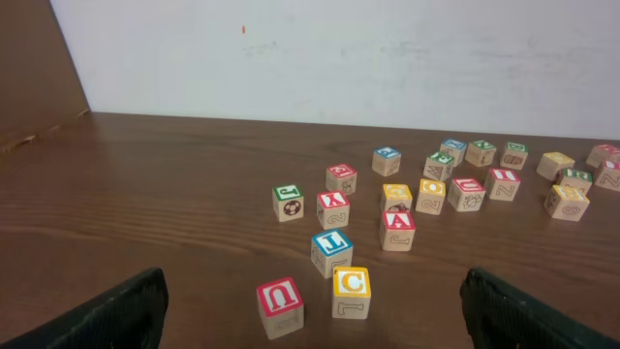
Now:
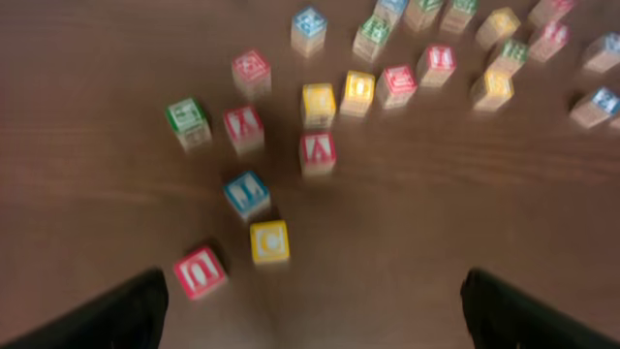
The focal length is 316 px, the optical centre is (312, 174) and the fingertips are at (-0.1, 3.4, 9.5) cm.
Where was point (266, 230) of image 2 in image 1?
[349, 273]
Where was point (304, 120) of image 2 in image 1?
[384, 207]
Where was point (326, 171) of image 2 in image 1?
[406, 245]
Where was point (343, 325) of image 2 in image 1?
out of view
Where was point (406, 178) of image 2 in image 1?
[489, 264]
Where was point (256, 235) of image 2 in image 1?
[338, 275]
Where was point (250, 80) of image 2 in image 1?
[340, 176]
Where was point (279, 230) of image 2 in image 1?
[362, 274]
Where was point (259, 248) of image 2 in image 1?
[340, 286]
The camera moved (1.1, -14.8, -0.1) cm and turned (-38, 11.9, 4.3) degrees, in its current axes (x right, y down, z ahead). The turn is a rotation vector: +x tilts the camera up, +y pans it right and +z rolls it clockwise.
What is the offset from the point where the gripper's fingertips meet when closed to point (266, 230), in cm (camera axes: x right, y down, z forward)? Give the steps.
Match in image 1: (349, 273)
Lens distortion: small
Without the rotation = (349, 273) rotated by (38, -11.9, -4.3) degrees = (280, 54)
Disparity in y = 54 - 230 = -176 px
Pixels from centre = 54 - 174 = -120 px
Depth = (focal length × move down - pixels from centre × move ahead) / disparity = (316 × (-14.8) - (-120) × (-0.1)) / (-176) = (-4676.8 - 12) / (-176) = -4688.8 / (-176) = 26.6 cm
Right of the camera = (x - centre x) × depth / focal length = (266 - 312) × 26.6 / 316 = -3.9 cm
Down from the camera = (y - centre y) × depth / focal length = (230 - 174) × 26.6 / 316 = 4.7 cm
Offset = (right, down, depth) - fingertips = (-3.9, 4.7, 26.6) - (-0.1, 3.4, 9.5) = (-3.8, 1.3, 17.1) cm
If I closed now, would that point be between the fingertips? no
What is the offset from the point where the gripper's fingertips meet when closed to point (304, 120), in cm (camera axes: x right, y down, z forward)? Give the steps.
Match in image 1: (384, 207)
Lens distortion: small
Without the rotation = (384, 207) rotated by (38, -11.9, -4.3) degrees = (315, -26)
Disparity in y = -26 - 120 = -146 px
Pixels from centre = -26 - 174 = -200 px
Depth = (focal length × move down - pixels from centre × move ahead) / disparity = (316 × (-14.8) - (-200) × (-0.1)) / (-146) = (-4676.8 - 20) / (-146) = -4696.8 / (-146) = 32.2 cm
Right of the camera = (x - centre x) × depth / focal length = (304 - 312) × 32.2 / 316 = -0.8 cm
Down from the camera = (y - centre y) × depth / focal length = (120 - 174) × 32.2 / 316 = -5.5 cm
Offset = (right, down, depth) - fingertips = (-0.8, -5.5, 32.2) - (-0.1, 3.4, 9.5) = (-0.7, -8.9, 22.7) cm
If I closed now, would that point be between the fingertips? no
